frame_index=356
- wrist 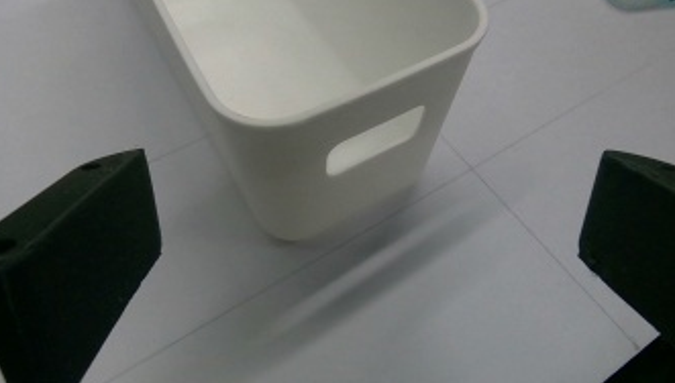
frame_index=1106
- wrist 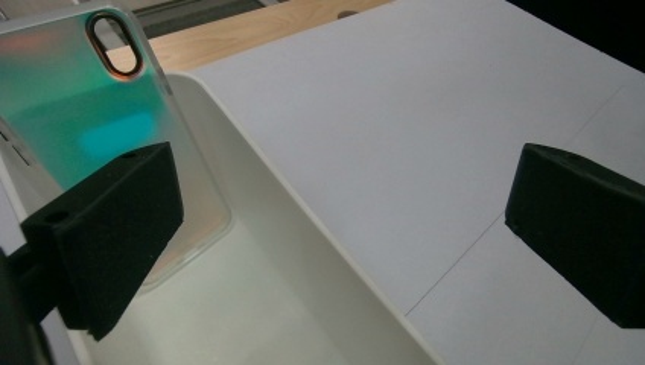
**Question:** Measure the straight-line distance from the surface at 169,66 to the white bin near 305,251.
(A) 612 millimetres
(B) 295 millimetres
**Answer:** (B) 295 millimetres

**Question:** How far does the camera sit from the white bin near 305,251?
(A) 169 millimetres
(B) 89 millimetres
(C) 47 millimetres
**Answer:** (A) 169 millimetres

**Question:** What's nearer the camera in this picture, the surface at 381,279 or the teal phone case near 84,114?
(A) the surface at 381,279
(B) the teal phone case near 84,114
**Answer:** (B) the teal phone case near 84,114

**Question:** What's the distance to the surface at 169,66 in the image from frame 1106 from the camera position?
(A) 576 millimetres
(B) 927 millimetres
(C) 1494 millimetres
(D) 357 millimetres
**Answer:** (D) 357 millimetres

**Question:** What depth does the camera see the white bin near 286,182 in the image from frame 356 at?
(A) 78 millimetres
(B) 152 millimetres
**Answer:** (B) 152 millimetres

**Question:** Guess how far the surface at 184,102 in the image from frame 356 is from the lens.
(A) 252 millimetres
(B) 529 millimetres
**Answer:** (A) 252 millimetres

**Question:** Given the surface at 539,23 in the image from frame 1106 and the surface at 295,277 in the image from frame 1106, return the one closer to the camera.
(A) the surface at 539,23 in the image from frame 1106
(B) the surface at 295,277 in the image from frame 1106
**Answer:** (B) the surface at 295,277 in the image from frame 1106

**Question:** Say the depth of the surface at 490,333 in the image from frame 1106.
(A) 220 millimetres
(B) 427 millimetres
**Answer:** (A) 220 millimetres

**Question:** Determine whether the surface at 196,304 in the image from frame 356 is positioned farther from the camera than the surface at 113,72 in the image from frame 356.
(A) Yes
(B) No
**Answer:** (B) No

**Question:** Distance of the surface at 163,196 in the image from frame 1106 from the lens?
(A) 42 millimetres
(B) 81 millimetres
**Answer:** (B) 81 millimetres

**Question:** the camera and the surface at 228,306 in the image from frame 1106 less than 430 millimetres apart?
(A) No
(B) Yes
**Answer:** (B) Yes

